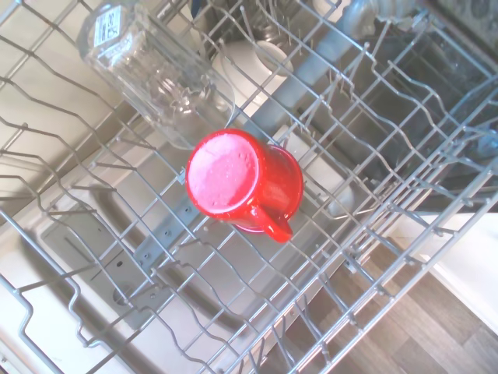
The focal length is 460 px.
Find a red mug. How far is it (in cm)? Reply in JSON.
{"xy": [244, 182], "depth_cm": 38.3}
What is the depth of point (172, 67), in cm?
42.2
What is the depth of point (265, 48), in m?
0.75
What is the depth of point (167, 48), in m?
0.42
